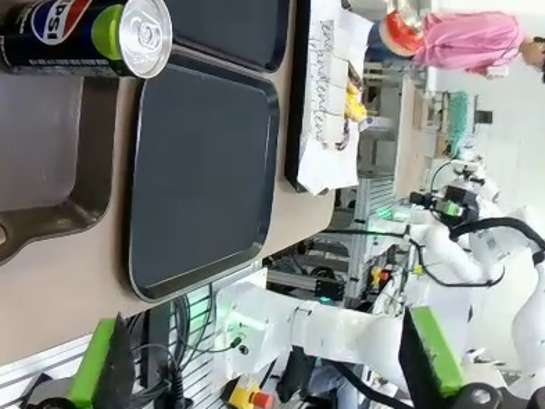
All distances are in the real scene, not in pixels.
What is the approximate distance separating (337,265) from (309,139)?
74.99 inches

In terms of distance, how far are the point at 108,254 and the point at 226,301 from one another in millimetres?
596

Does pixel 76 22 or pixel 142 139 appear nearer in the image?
pixel 76 22

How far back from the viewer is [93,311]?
0.442 metres

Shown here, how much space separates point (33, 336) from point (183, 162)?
0.255 meters

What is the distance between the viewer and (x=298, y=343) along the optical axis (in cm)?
102.0

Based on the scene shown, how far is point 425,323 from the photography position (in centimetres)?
13.2

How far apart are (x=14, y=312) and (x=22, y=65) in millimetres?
189

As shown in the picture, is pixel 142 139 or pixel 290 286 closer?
pixel 142 139

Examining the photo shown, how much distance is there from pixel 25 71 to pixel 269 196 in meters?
0.498

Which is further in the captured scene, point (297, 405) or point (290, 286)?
point (297, 405)

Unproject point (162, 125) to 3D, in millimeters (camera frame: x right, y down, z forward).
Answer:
(-112, -80, 502)

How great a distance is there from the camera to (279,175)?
0.824 m

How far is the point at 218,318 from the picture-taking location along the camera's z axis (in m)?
1.009

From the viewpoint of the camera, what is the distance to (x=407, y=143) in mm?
2669

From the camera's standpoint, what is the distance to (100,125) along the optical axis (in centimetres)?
39.3

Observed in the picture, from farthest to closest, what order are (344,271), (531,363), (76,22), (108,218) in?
(344,271) > (531,363) > (108,218) > (76,22)

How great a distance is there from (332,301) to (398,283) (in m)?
0.483

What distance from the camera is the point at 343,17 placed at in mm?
906

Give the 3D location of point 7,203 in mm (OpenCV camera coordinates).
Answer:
(-193, 2, 333)

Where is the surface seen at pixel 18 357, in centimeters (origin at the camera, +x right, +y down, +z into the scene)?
(-20.2, 12.7, 35.8)

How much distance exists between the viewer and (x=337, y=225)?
107.27 inches

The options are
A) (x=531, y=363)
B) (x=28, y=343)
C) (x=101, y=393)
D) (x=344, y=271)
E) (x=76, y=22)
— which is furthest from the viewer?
(x=344, y=271)
